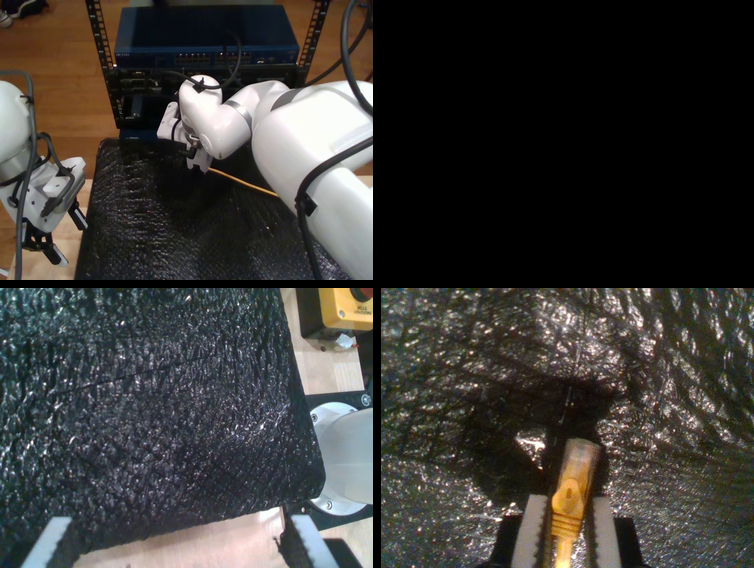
**what is distance of point (406, 341) to the camera
1. 2 inches 2. 4 inches**
2.

**Is the gap between the camera and the black mat located at (673, 404) smaller than 8 inches?
1. Yes 2. No**
1.

**How far away does point (396, 493) sit from the point where this was shot?
1. 15 inches 2. 5 inches 3. 9 inches**
2.

**How much more distant than point (635, 310) is point (707, 425)? A rough figure will do.**
1 inch

**Point (648, 468) to the black mat located at (673, 404), how far?
1. 2 inches 2. 1 inch**
2.

**Ranking point (510, 416) and point (648, 468) by distance from the camera, which comes out farther?
1. point (648, 468) 2. point (510, 416)**
1.

**What's the depth to point (642, 485)?
1. 3 inches 2. 6 inches**
2.

